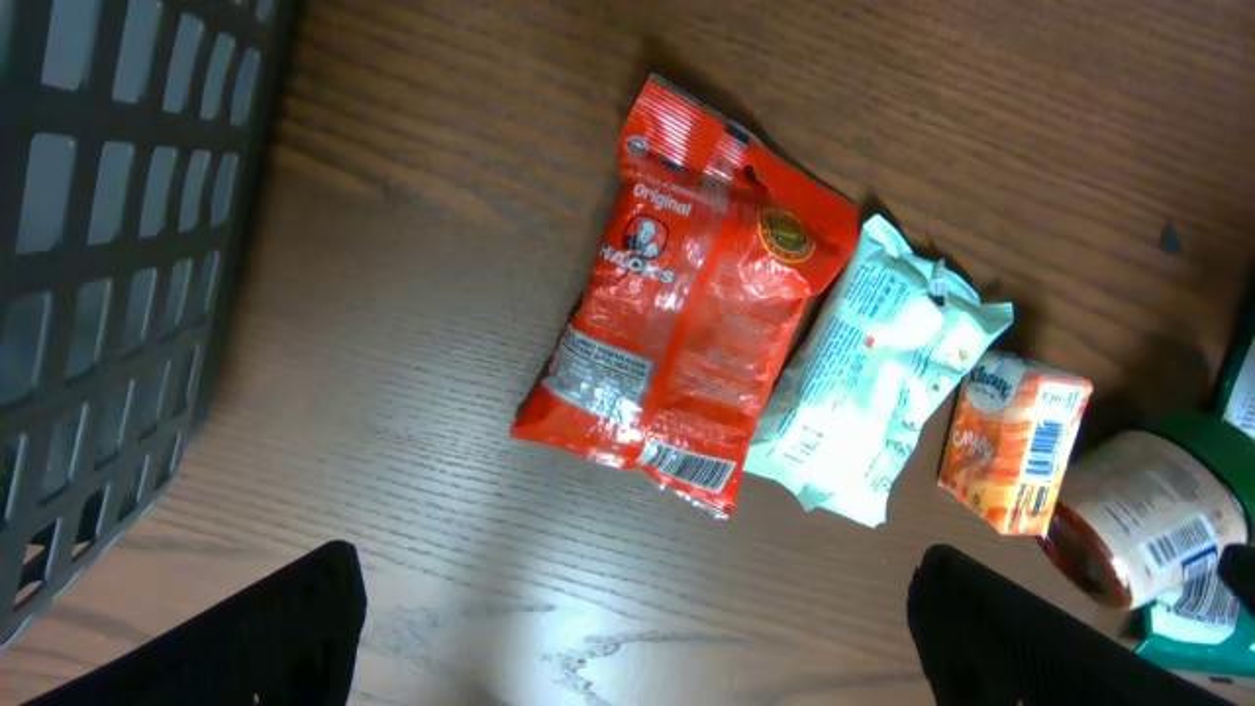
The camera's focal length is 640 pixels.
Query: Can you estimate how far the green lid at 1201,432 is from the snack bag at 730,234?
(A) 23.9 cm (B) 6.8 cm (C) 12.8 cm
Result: A
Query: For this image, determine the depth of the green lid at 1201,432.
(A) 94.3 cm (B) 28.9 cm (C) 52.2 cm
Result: B
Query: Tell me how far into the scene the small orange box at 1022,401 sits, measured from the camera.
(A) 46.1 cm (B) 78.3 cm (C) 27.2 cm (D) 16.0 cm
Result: C
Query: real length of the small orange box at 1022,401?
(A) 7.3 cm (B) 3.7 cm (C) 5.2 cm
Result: A
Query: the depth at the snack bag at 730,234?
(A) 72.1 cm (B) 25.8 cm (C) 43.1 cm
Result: B
